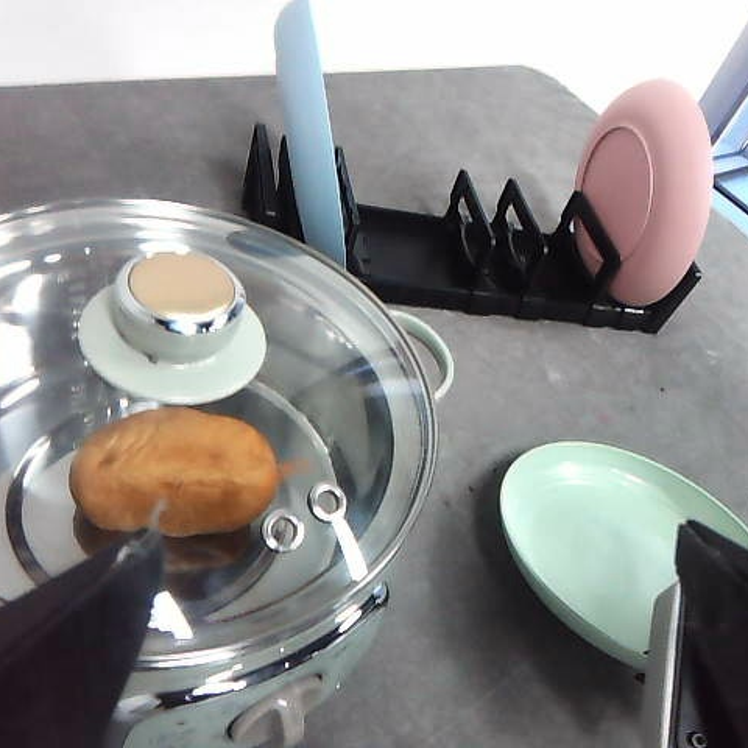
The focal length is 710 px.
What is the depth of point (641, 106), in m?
0.601
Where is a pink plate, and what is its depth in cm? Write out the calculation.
Pixel: (645, 170)
Endpoints: (621, 95), (680, 277)
Size in pixels = √((680 − 621)² + (277 − 95)²) = 191 px
Real size ≈ 17.1 cm
Distance = focal length × real size / size in pixels = 710 × 17.1 / 191 = 63.6 cm
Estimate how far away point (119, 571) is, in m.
0.097
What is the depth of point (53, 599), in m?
0.087
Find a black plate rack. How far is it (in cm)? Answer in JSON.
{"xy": [462, 261], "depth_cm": 65.9}
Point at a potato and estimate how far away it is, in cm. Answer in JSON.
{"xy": [184, 458], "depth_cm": 33.1}
